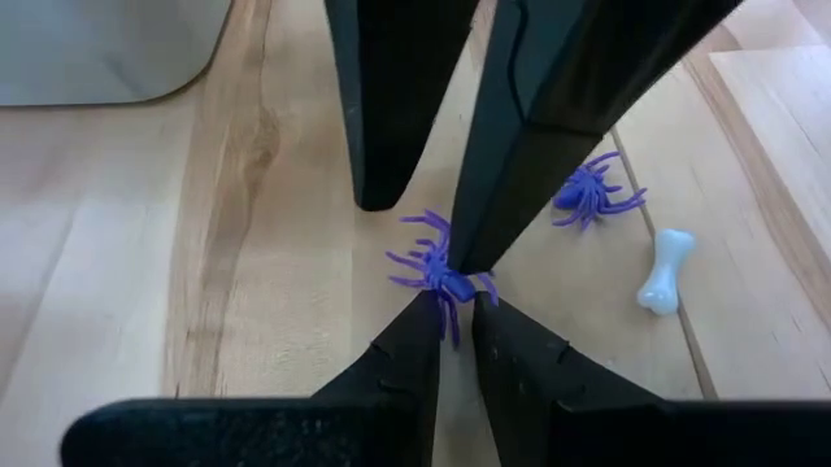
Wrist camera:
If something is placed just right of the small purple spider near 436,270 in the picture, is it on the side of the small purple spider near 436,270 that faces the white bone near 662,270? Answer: Yes.
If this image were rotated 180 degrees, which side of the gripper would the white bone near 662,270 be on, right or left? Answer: Left.
